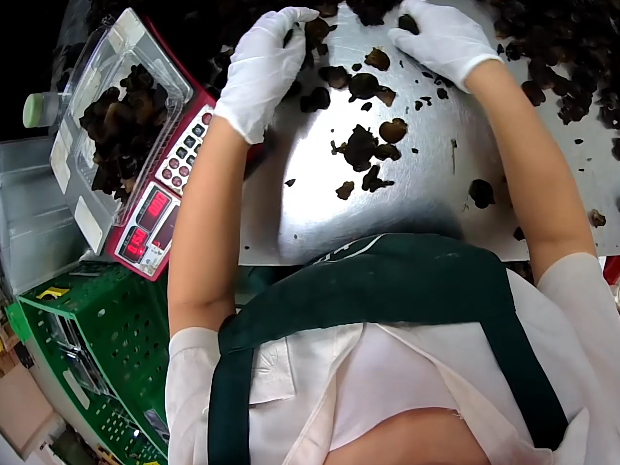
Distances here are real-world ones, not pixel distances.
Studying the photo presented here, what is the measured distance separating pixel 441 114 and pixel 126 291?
22.14 inches

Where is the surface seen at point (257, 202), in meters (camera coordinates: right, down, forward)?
(-0.074, -0.042, 0.410)

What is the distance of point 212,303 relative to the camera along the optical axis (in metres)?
0.304

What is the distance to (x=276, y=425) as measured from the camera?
0.539 ft

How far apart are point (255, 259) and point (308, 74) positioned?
10.54 inches

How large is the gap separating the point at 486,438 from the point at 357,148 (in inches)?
12.87

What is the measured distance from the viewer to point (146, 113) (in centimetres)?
25.5

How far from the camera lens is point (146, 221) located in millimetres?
378

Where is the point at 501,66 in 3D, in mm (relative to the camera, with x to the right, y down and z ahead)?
(178, -169, 212)

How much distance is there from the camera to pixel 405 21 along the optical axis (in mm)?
252

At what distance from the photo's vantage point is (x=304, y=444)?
141 mm

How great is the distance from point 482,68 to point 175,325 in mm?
405

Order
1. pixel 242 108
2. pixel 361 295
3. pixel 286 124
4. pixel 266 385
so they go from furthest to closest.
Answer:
pixel 286 124 > pixel 242 108 > pixel 361 295 > pixel 266 385

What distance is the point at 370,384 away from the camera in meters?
0.173

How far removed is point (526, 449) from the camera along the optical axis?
0.302ft

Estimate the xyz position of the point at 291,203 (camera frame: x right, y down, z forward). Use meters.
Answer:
(-0.024, -0.038, 0.394)

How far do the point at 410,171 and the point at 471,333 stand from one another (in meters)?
0.225

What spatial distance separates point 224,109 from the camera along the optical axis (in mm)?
249

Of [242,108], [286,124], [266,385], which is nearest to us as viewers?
[266,385]

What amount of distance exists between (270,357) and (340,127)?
0.274 meters

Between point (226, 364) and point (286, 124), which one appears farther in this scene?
point (286, 124)
